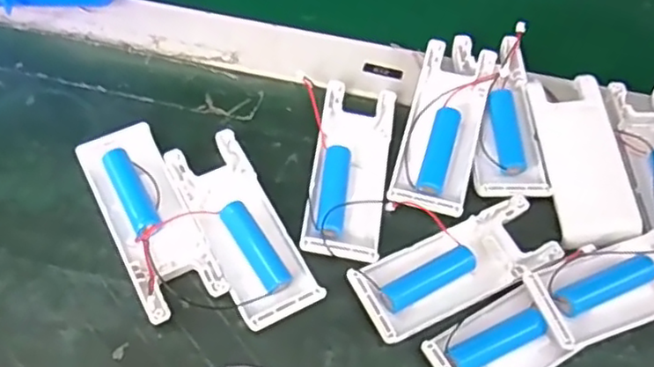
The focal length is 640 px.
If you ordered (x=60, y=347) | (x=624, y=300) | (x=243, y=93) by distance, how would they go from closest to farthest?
(x=60, y=347)
(x=624, y=300)
(x=243, y=93)

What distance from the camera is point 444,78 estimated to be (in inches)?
14.67

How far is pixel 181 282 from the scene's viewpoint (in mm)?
308

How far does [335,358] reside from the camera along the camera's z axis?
299 mm

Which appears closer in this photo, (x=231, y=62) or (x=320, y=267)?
(x=320, y=267)

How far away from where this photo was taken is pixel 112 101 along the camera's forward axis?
0.356 metres

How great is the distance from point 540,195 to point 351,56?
0.440ft

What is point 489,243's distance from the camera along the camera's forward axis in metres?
0.336

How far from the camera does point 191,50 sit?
376mm

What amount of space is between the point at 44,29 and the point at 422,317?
26.9 cm

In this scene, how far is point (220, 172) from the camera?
13.09 inches

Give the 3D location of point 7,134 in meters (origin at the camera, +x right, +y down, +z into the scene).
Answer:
(-0.173, -0.027, 0.337)

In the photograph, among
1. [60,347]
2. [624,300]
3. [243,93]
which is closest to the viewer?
[60,347]

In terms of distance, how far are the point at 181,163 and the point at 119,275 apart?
66 millimetres

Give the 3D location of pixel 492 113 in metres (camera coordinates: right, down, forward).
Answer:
(0.093, -0.040, 0.367)

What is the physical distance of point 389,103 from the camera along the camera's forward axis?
1.200 ft

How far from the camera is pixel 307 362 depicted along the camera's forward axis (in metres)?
0.297

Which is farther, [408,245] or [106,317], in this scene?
[408,245]

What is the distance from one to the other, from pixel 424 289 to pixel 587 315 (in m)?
0.078

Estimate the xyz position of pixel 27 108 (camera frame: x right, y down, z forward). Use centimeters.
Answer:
(-16.6, -4.1, 34.5)

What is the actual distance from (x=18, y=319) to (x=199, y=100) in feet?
0.491

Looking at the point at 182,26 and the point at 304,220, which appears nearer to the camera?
the point at 304,220

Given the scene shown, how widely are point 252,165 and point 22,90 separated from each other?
0.138m
